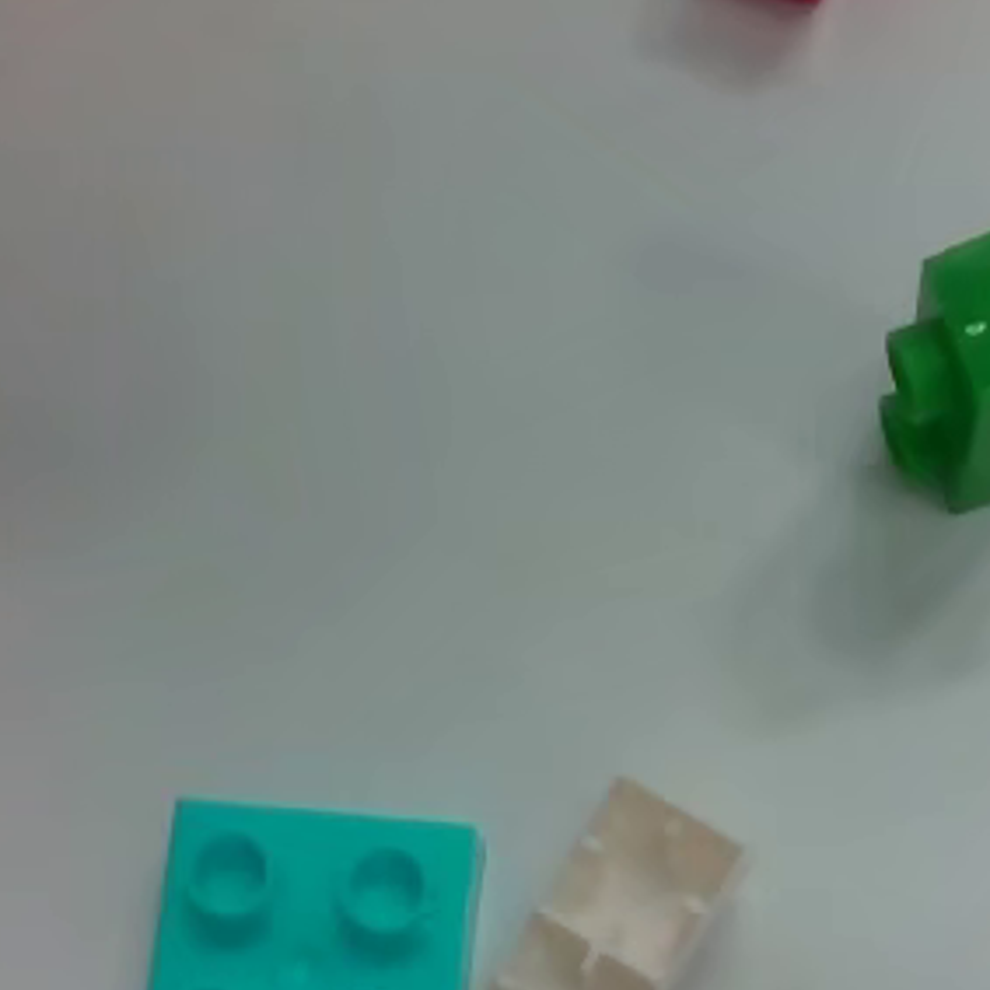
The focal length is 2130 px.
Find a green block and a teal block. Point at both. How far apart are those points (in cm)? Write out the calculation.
Green block: pixel (981, 358), depth ≈ 19.2 cm
Teal block: pixel (313, 935), depth ≈ 20.7 cm
Gap in the image plane ≈ 8.1 cm
Depth gap = 20.7 − 19.2 = 1.5 cm
Total distance = √(gap in the image plane² + depth gap²) = √(8.1² + 1.5²) = 8.2 cm
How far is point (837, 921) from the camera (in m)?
0.211
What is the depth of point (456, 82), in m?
0.239
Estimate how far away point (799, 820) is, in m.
0.214
